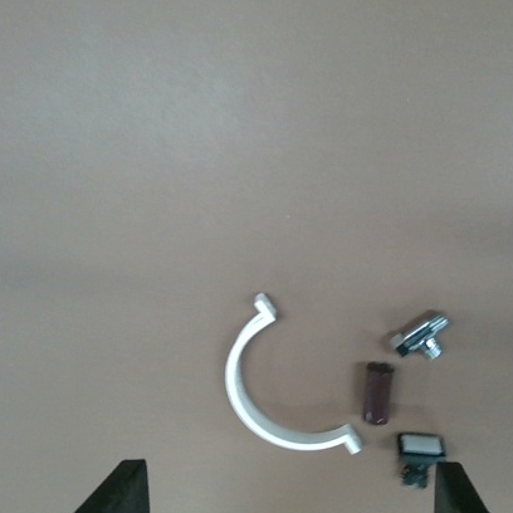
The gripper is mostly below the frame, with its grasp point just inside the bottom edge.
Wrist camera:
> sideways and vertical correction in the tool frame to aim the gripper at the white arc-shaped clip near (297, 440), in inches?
It's 0.7 in left and 4.7 in down in the gripper's frame.
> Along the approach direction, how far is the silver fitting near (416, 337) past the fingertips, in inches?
Close to 13.0 in.
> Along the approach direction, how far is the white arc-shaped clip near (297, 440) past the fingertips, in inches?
Close to 14.2 in.
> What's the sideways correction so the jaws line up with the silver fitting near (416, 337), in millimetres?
Roughly 105 mm right.
